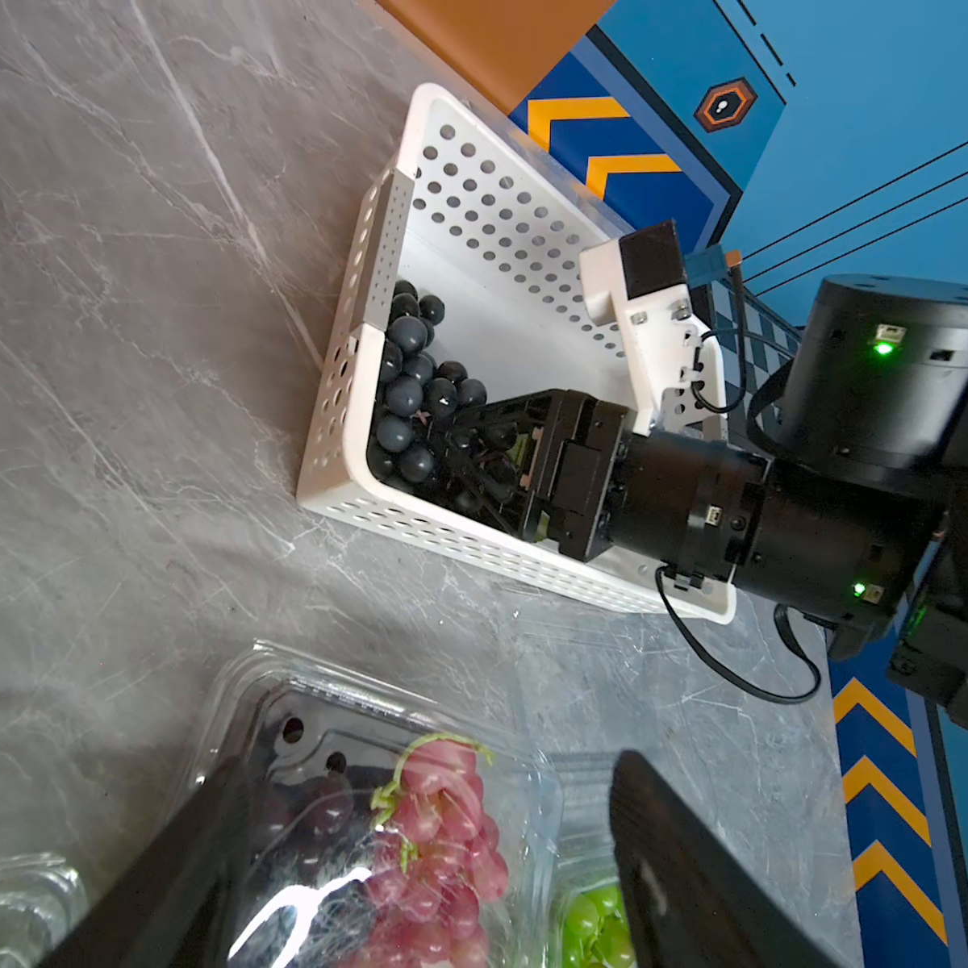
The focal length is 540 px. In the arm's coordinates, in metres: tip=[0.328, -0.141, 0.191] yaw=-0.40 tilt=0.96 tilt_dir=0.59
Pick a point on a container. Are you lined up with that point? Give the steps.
Container: at (321, 728)
Going straight down, the gripper lands at: (231, 719)
Offset right in the image ≈ 0.028 m
Offset up in the image ≈ -0.003 m
Image right, in the arm's axes = (cos(yaw), sin(yaw)) = (cos(-0.40), sin(-0.40)) = (0.921, -0.389)
Image up, in the arm's axes = (-sin(yaw), cos(yaw)) = (0.389, 0.921)
Move = offset right * image right + offset up * image up = 0.028 * (0.921, -0.389) + (-0.003) * (0.389, 0.921) = (0.025, -0.014) m
Goal = tip + move = (0.328, -0.141) + (0.025, -0.014) = (0.353, -0.155) m
Distance to move = sqrt(0.025^2 + (-0.014)^2) = 0.029 m
Lined up (within 0.02 m)? 0.029 >= 0.02, so no
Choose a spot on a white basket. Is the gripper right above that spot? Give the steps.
White basket: at (498, 260)
Going straight down, the gripper lands at: (231, 719)
Offset right in the image ≈ 0.165 m
Offset up in the image ≈ 0.261 m
Image right, in the arm's axes = (cos(yaw), sin(yaw)) = (cos(-0.40), sin(-0.40)) = (0.921, -0.389)
Image up, in the arm's axes = (-sin(yaw), cos(yaw)) = (0.389, 0.921)
Move = offset right * image right + offset up * image up = 0.165 * (0.921, -0.389) + 0.261 * (0.389, 0.921) = (0.253, 0.176) m
Goal = tip + move = (0.328, -0.141) + (0.253, 0.176) = (0.581, 0.035) m
Distance to move = sqrt(0.253^2 + 0.176^2) = 0.308 m
Lined up (within 0.02 m)? 0.308 >= 0.02, so no
